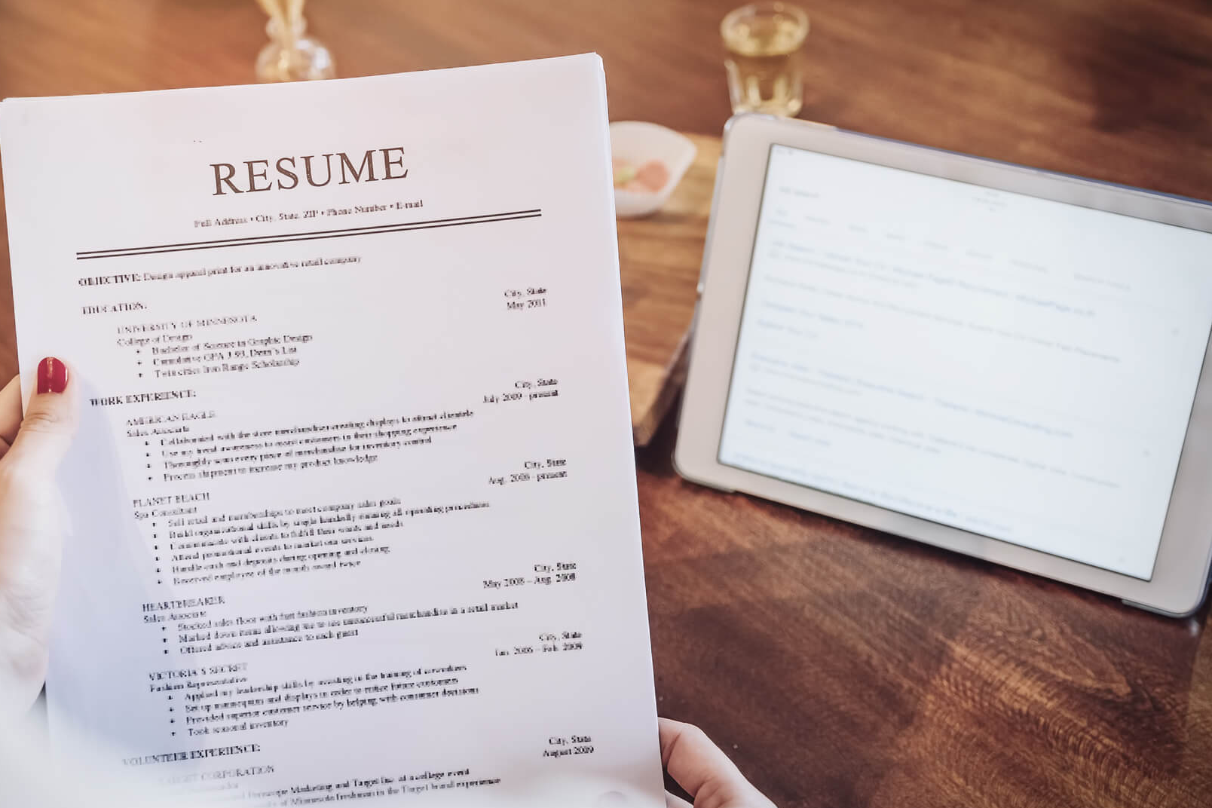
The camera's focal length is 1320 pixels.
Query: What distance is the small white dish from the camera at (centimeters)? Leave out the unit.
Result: 67.7
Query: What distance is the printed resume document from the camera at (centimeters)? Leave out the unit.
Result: 46.0
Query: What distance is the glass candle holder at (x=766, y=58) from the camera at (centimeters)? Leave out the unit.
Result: 69.6
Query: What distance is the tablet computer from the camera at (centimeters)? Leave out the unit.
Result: 51.0
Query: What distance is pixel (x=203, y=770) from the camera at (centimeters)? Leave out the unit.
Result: 45.9
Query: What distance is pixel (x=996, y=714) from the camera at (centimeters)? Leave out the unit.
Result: 49.8
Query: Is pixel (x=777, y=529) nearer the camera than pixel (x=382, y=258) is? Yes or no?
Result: no
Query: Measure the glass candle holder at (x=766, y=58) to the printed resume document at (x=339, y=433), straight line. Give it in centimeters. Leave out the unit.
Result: 36.1
